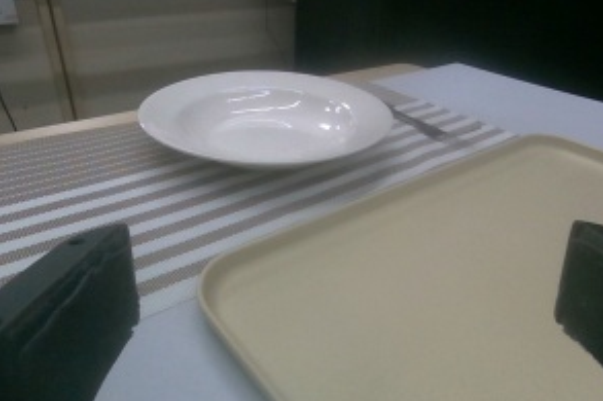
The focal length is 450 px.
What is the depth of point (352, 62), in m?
1.46
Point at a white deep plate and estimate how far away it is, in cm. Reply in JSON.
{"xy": [264, 116], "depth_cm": 43.7}
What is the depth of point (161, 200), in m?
0.31
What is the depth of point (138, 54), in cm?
147.0
